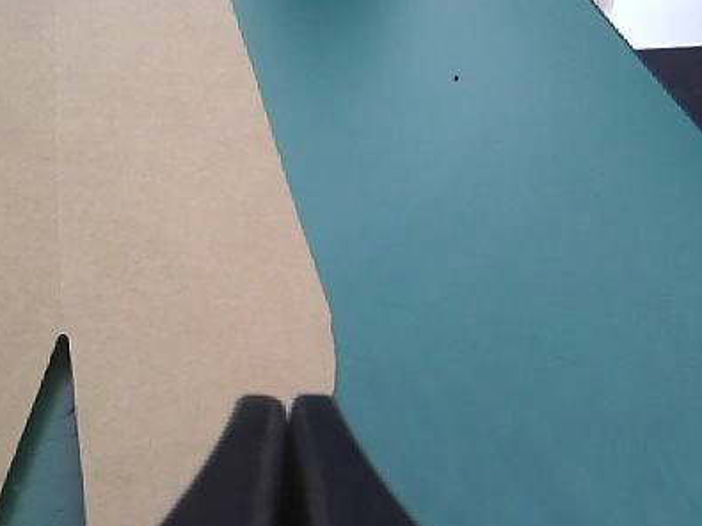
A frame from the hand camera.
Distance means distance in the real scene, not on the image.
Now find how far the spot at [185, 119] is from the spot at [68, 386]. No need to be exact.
Approximately 163 mm.

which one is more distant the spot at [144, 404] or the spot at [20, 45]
The spot at [20, 45] lies farther out.

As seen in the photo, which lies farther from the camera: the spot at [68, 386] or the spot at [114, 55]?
the spot at [114, 55]

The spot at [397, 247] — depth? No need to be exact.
The spot at [397, 247] sits about 384 mm away.

